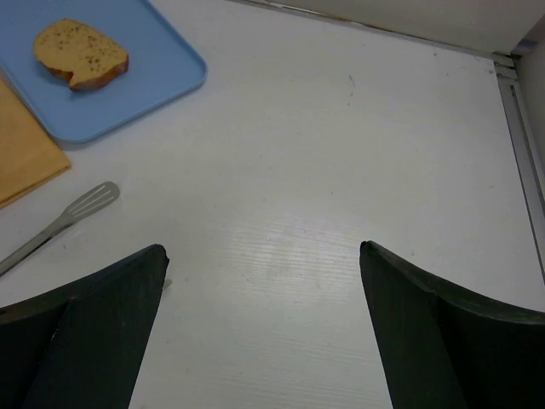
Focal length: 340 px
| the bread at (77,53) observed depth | 424 mm |
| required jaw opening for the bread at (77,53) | 107 mm |
